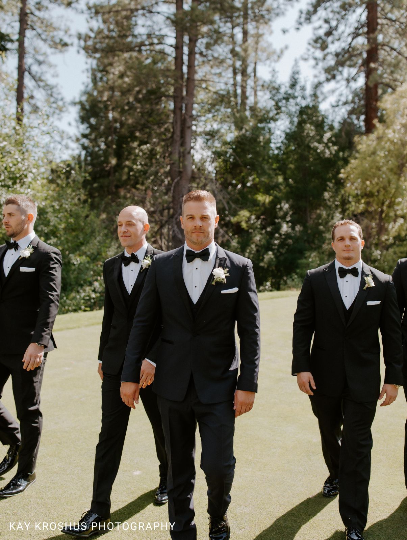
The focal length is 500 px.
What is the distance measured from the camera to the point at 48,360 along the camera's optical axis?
758cm

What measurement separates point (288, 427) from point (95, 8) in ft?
58.4

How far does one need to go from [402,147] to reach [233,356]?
18.5m

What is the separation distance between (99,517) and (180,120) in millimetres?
18628

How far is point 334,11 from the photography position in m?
22.5

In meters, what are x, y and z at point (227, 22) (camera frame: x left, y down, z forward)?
(-0.95, -9.67, 19.38)

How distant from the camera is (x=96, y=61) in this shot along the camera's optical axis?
20375 millimetres

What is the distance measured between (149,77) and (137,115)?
9.88 feet

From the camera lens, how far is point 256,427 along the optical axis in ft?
16.3

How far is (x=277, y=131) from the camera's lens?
25484 millimetres

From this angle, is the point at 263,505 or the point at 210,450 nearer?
the point at 210,450

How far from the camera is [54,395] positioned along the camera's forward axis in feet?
19.6

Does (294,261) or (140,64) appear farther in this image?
(294,261)

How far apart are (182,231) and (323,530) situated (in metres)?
16.2

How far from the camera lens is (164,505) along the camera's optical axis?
3.55 metres

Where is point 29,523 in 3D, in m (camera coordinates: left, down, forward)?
(1.14, 1.67, 3.26)

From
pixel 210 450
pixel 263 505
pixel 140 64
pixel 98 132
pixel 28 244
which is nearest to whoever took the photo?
pixel 210 450

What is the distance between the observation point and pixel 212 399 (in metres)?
3.00

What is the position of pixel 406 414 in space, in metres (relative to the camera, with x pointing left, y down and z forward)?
(-2.21, 1.58, 5.39)

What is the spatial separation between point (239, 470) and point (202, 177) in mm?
18051

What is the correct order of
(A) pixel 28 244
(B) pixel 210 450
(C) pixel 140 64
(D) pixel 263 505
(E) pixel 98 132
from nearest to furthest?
(B) pixel 210 450, (D) pixel 263 505, (A) pixel 28 244, (C) pixel 140 64, (E) pixel 98 132

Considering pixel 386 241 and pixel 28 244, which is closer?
pixel 28 244

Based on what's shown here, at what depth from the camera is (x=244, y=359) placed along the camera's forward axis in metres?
3.07
